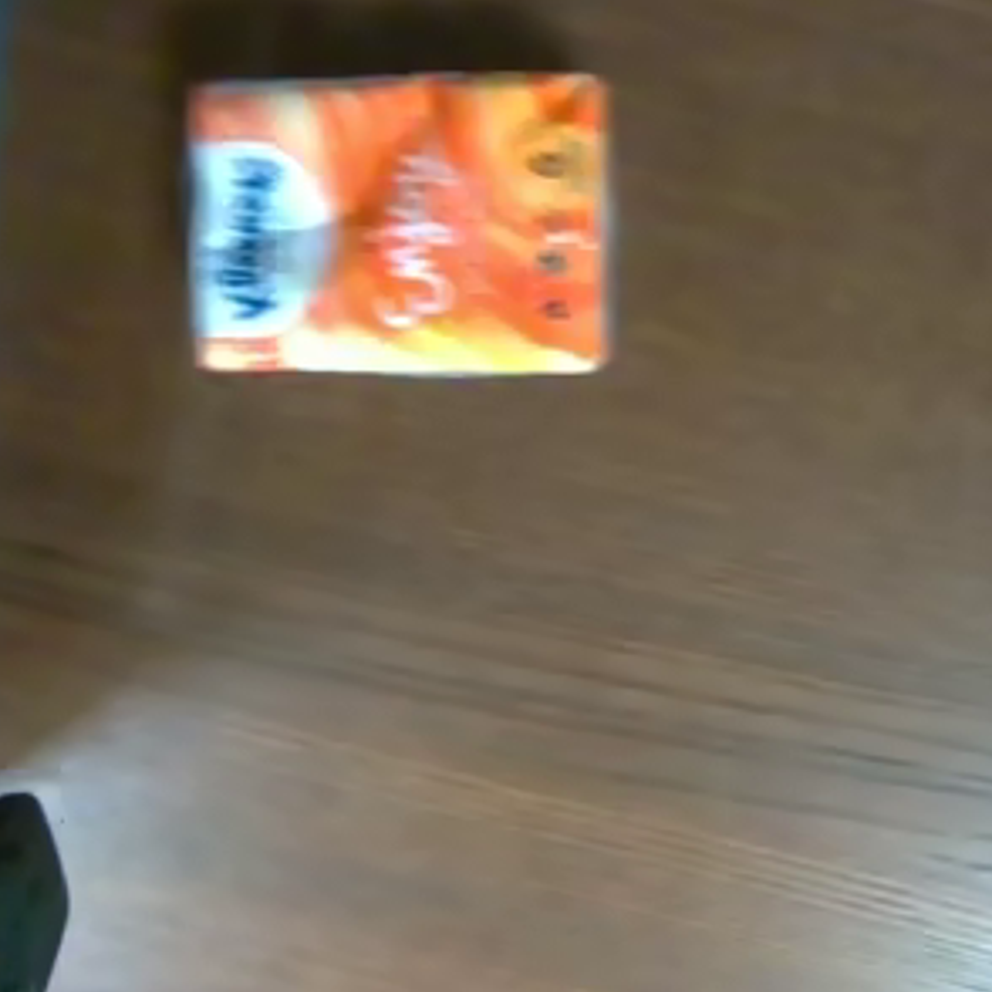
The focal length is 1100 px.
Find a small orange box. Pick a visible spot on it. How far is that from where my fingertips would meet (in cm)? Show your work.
Where the fingertips would meet: at (592, 848), depth ≈ 9.5 cm
Small orange box: at (403, 194), depth ≈ 19.4 cm
Forward = object depth − fingertip depth = 19.4 − 9.5 = 9.9 cm
Right of the fingertips ≈ -3.4 cm
Down from the fingertips ≈ -8.1 cm
Straight-line distance = √(forward² + right² + down²) = √(9.9² + (-3.4)² + (-8.1)²) = 13.2 cm
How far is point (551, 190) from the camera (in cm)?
19.4
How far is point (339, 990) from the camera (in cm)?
25.1
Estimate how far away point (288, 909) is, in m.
0.248
